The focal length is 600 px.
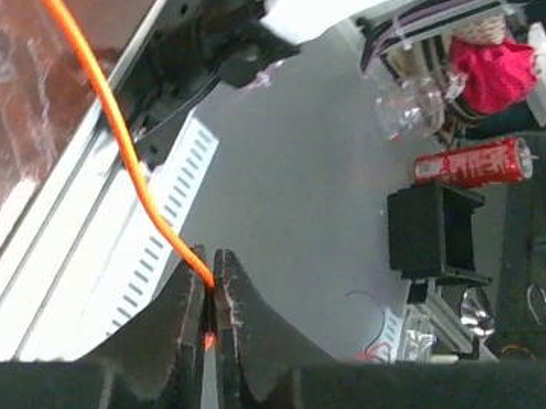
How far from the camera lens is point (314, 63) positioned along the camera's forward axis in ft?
2.356

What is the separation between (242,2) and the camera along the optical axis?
0.415m

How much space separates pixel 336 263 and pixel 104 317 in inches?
12.49

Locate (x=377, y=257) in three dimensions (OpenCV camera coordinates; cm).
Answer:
(12.9, 6.6, 76.3)

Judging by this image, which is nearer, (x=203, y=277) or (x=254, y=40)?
(x=203, y=277)

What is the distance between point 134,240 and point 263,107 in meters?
0.226

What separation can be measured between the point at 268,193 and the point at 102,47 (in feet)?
0.744

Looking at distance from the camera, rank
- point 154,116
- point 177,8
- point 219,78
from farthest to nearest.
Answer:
point 177,8 > point 154,116 > point 219,78

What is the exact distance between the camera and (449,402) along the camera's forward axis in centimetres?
3.4

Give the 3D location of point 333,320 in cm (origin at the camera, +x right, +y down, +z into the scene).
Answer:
(6.6, 12.8, 67.6)

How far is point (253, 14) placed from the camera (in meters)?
0.405

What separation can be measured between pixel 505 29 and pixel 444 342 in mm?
471

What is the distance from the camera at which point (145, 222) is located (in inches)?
19.48

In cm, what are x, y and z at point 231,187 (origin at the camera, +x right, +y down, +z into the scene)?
(-4.1, -1.7, 58.0)

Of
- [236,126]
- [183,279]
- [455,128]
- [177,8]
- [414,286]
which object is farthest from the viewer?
[455,128]

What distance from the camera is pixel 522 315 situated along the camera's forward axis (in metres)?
3.068

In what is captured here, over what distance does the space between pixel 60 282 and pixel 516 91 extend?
0.671 m

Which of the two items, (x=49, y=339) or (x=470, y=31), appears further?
(x=470, y=31)

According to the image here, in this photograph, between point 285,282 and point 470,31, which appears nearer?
point 285,282

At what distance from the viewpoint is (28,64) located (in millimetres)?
434

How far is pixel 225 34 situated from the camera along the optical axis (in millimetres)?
422

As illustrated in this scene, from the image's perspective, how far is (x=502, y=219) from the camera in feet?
10.365

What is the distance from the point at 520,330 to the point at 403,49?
2448 millimetres
